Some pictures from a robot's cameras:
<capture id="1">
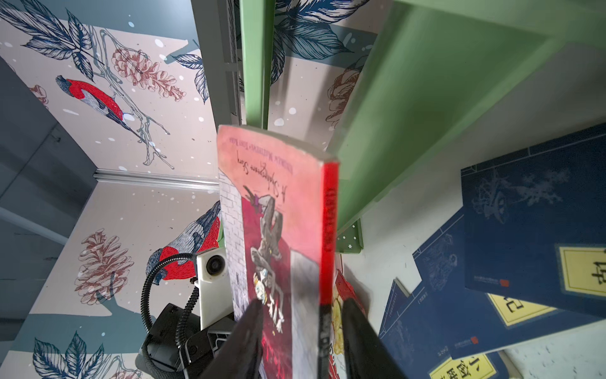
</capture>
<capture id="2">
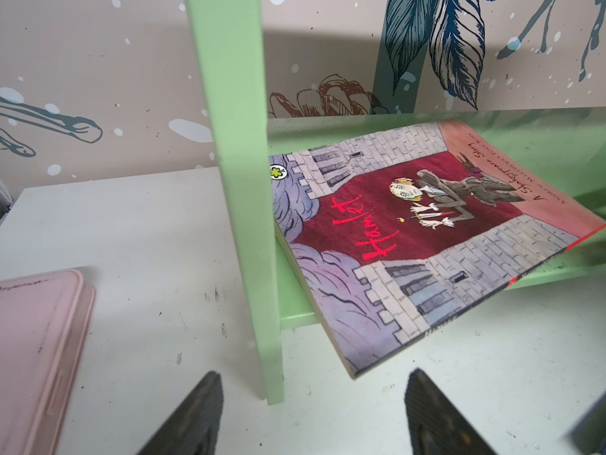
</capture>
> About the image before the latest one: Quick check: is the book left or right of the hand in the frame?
right
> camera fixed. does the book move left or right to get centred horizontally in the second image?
left
